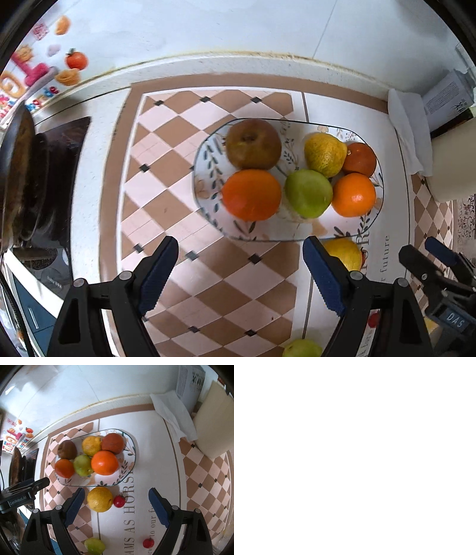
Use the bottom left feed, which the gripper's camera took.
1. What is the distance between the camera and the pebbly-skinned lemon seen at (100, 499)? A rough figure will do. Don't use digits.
One hundred seventy-six millimetres.
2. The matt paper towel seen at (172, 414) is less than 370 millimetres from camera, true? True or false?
True.
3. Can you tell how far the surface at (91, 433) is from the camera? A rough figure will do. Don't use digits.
Two hundred sixty-one millimetres.
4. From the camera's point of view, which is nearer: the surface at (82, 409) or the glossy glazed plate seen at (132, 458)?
The glossy glazed plate seen at (132, 458).
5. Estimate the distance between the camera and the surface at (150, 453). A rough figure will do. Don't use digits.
Two hundred thirty millimetres.
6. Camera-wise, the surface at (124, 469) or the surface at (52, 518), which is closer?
The surface at (52, 518).
